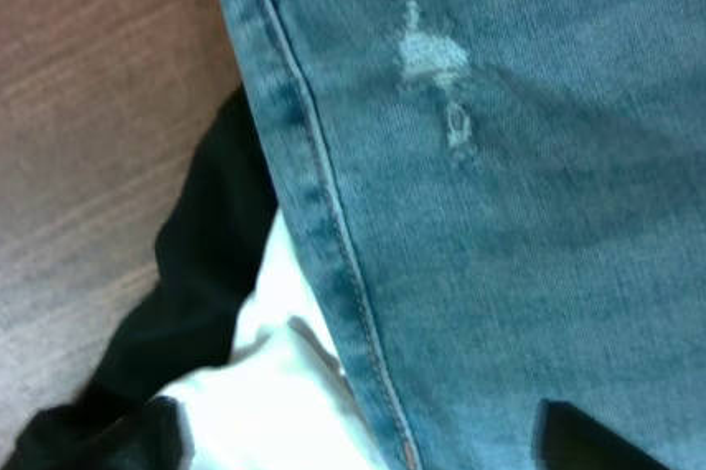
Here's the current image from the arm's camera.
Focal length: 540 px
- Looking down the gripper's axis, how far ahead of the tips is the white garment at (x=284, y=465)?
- 0.05 m.
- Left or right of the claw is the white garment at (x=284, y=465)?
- Left.
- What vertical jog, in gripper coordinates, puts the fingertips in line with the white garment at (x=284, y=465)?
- Down by 0.06 m.
